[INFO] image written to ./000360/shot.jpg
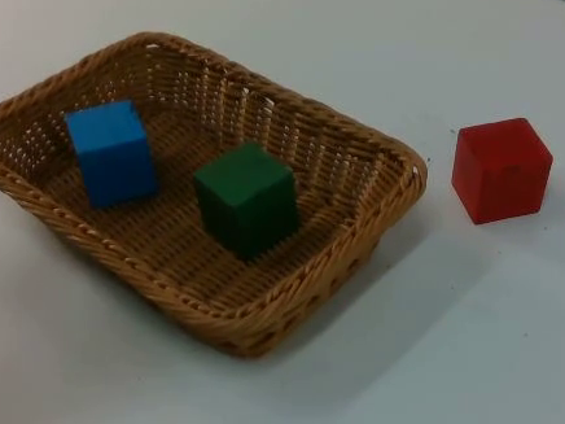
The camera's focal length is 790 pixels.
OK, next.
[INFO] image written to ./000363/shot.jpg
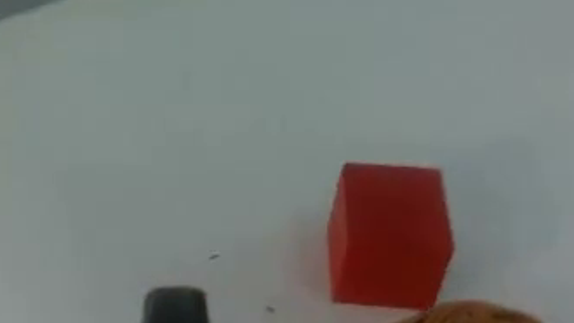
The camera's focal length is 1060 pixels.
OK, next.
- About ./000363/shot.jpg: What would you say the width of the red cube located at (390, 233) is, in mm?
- 64 mm
